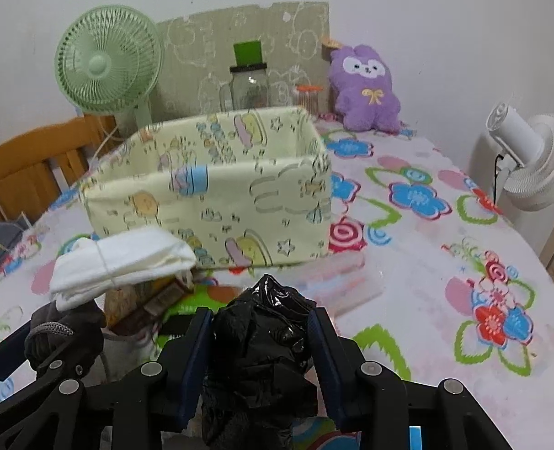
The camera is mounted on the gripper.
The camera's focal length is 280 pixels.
From the camera's viewpoint, the farther of point 188,204 and point 75,152 is point 75,152.
The camera's distance to point 300,43 comes out to 21 inches.
Between point 407,305 and point 140,395, the lens is nearest to point 140,395.
